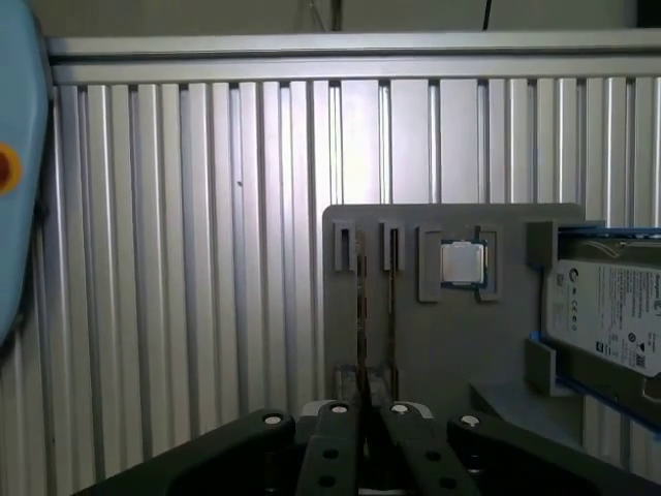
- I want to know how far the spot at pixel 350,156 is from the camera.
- 13 in
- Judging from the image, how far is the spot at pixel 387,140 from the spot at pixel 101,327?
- 11 in
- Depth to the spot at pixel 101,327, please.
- 13 in
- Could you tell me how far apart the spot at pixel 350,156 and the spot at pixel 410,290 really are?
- 5 in
